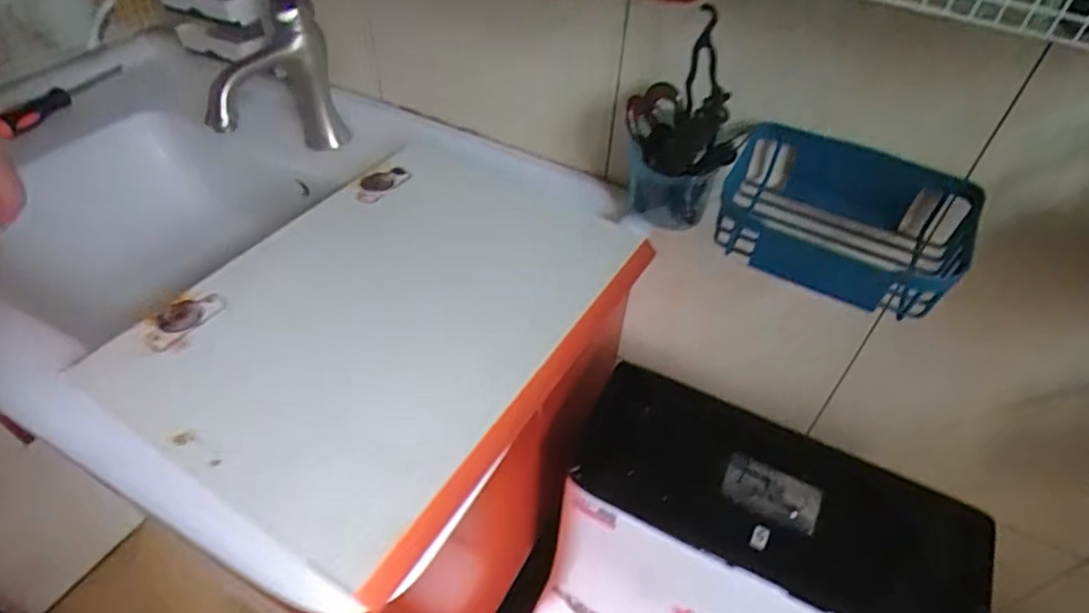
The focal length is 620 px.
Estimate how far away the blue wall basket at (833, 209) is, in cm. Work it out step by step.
Edges: (724, 181), (971, 264)
Real size ≈ 20.2 cm
Size in pixels = √((971 - 724)² + (264 - 181)²) = 261 px
Depth = focal length × real size / size in pixels = 620 × 20.2 / 261 = 48.0 cm
